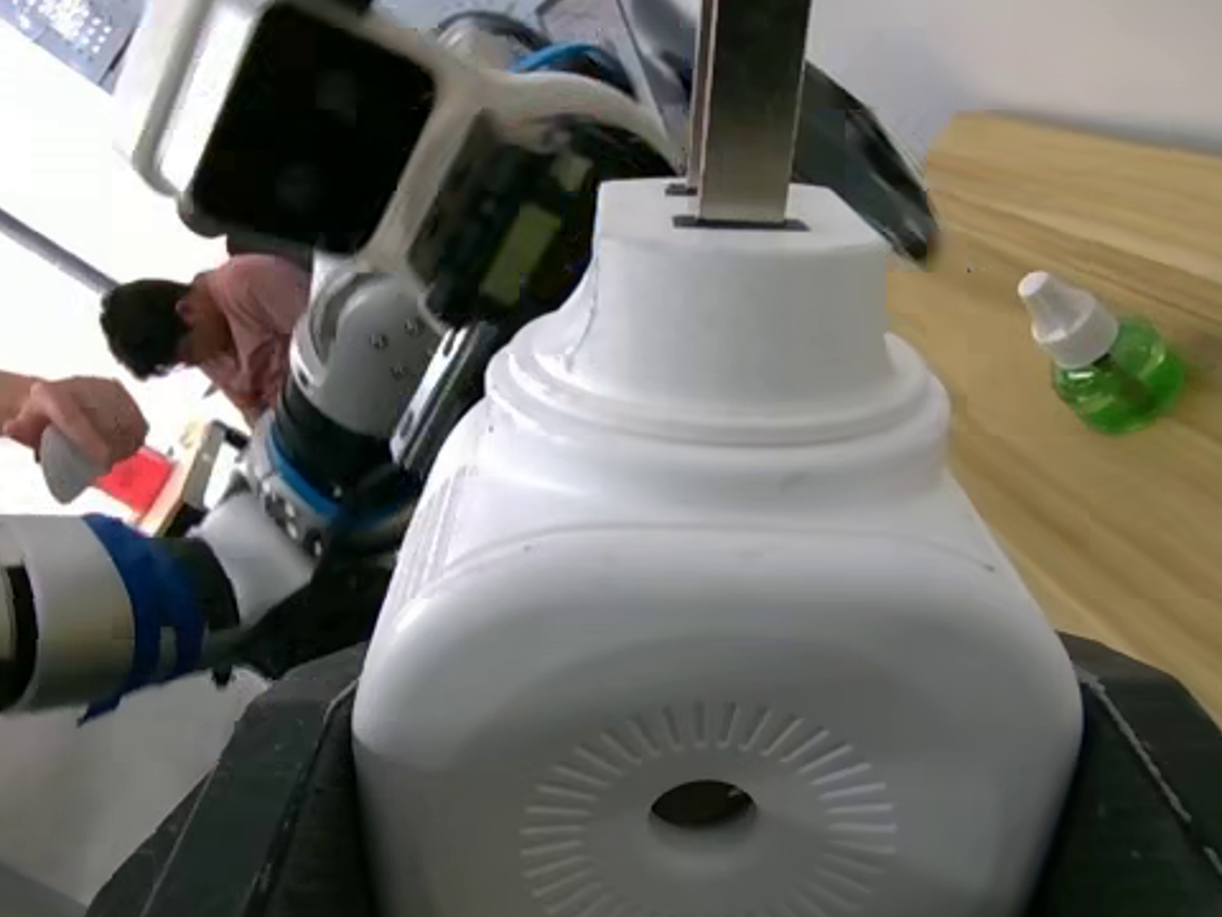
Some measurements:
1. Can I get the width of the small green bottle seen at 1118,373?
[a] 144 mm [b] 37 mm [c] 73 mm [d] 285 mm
b
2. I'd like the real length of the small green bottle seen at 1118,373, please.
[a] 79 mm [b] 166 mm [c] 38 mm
a
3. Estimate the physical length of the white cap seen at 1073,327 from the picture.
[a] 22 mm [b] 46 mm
b
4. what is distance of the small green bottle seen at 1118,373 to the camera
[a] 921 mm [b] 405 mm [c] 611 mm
b
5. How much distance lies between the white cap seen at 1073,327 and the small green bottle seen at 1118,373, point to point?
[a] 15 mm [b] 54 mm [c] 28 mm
c
